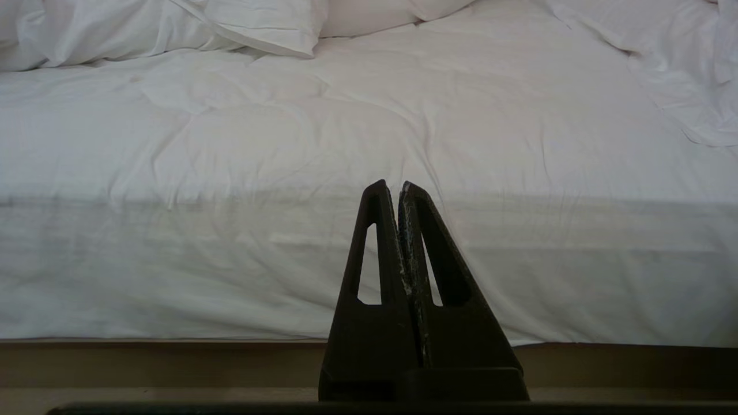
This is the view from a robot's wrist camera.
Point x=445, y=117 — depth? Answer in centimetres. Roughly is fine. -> I'd say 46cm.
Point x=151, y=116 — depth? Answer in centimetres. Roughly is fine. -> I'd say 47cm.
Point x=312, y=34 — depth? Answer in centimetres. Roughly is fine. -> I'd say 63cm.
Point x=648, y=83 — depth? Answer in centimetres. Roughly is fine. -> I'd say 53cm.
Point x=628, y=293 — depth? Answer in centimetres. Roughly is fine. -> I'd say 44cm.
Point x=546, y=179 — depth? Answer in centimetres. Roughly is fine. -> I'd say 39cm.
